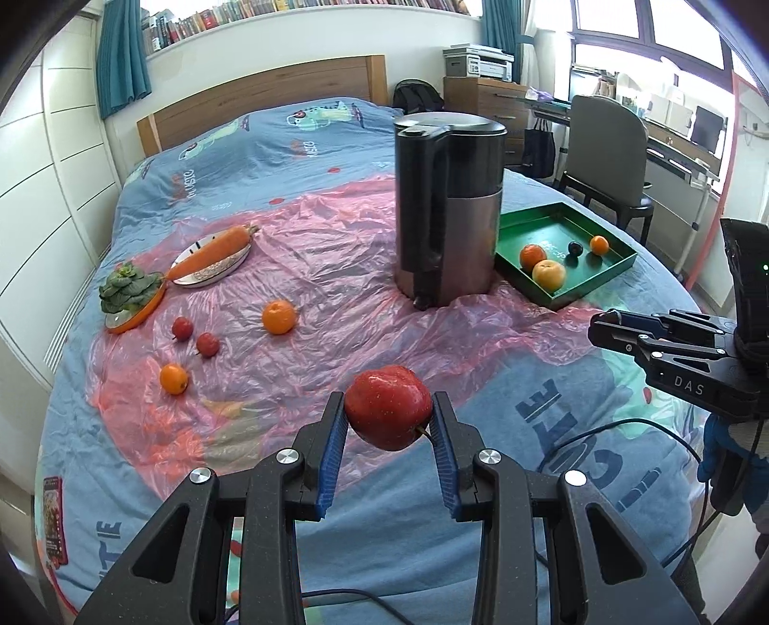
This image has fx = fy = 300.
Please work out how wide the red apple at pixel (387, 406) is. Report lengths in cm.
3.2 cm

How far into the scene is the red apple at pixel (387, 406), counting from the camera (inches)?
4.0 in

